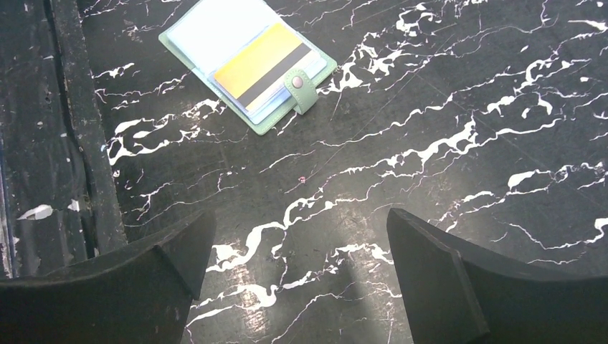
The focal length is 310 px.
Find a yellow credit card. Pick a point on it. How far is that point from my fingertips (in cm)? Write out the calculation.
Where the fingertips would meet: pixel (300, 215), depth ~ 14.9 cm
Yellow credit card: pixel (249, 77), depth ~ 29.2 cm
Ahead = object depth - fingertip depth = 29.2 - 14.9 = 14.3 cm
Right of the fingertips ~ -5.0 cm
Down from the fingertips ~ -11.1 cm
Total distance = sqrt(ahead**2 + right**2 + down**2) = sqrt(14.3**2 + (-5.0)**2 + (-11.1)**2) = 18.8 cm
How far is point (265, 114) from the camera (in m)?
0.28
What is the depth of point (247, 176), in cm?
27.9
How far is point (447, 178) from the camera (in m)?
0.27
